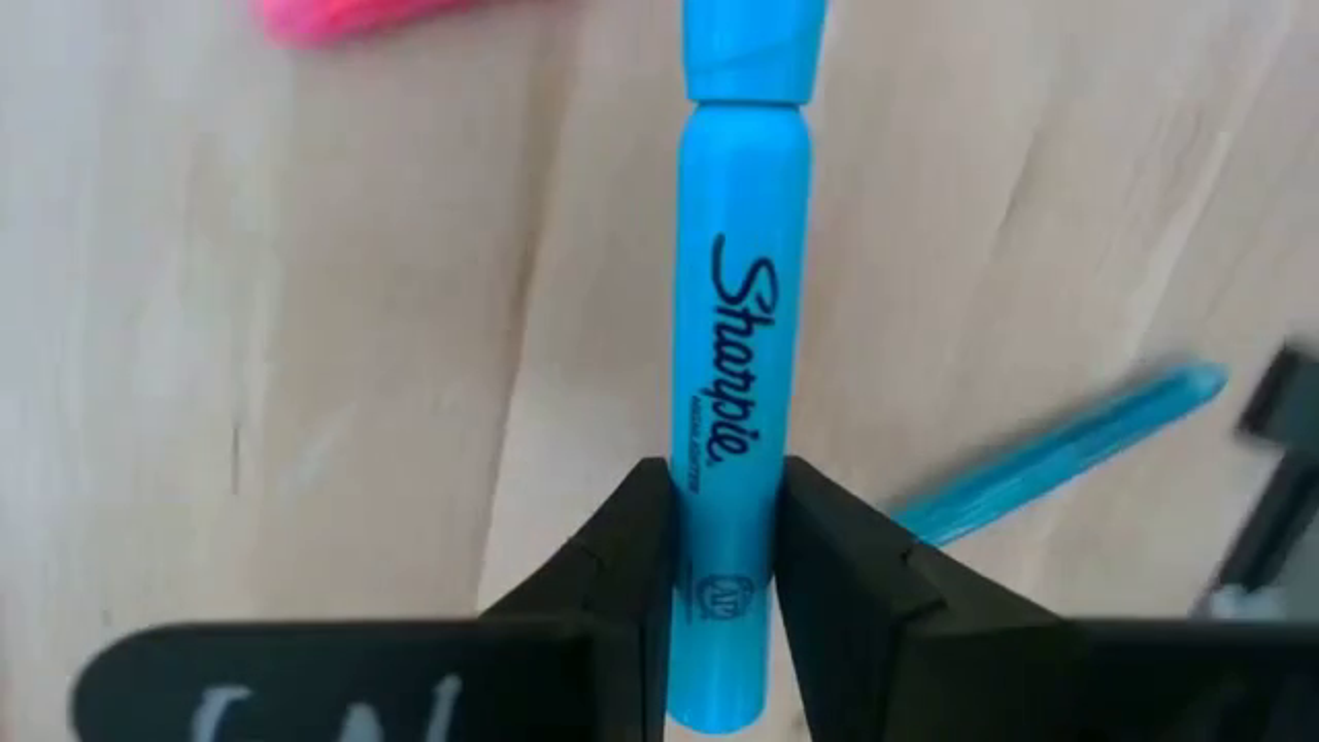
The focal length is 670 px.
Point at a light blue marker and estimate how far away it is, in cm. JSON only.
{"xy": [734, 353], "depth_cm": 7.8}
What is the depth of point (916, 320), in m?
0.14
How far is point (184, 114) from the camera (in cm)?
10.9
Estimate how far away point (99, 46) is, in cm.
10.4
